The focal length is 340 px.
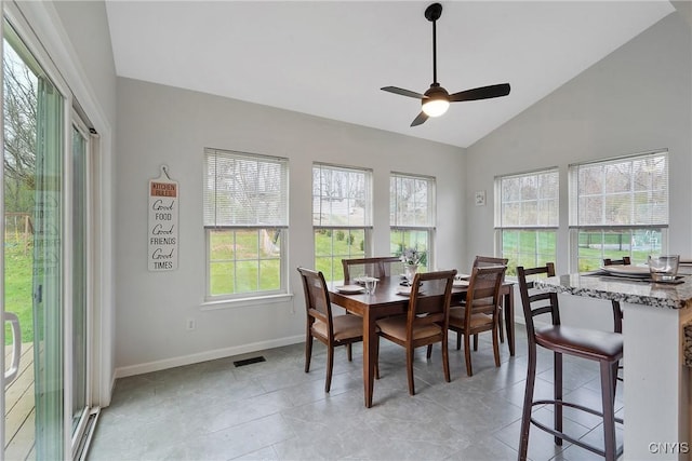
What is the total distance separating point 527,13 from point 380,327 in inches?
114

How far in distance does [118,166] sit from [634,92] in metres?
4.91

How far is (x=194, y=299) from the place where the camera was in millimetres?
3217

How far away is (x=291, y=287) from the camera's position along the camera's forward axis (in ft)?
12.2

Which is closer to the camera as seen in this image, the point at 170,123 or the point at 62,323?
the point at 62,323

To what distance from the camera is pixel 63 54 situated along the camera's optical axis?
1380mm

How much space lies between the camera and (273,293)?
3662 millimetres

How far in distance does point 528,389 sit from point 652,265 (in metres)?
0.84

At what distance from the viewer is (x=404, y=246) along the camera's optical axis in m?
4.62

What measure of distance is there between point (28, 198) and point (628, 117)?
4.72 m

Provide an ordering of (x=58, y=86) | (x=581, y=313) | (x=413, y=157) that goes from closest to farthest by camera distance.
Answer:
(x=58, y=86) → (x=581, y=313) → (x=413, y=157)

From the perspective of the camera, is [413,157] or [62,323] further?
[413,157]

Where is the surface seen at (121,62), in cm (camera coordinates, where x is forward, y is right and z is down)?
(277, -183, -138)

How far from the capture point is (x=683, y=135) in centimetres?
310

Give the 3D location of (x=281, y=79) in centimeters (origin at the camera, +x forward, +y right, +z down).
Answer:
(322, -61, -144)

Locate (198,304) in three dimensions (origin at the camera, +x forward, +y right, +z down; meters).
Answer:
(3.23, -1.41, 0.71)

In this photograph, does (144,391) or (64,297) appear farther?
(144,391)

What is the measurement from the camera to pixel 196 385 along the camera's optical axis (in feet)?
9.02

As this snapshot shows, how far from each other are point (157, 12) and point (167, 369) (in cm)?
289

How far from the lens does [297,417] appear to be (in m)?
2.30

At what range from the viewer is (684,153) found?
3.10 meters

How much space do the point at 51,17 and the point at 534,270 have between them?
100 inches

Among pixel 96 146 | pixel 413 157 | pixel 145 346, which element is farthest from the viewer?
pixel 413 157
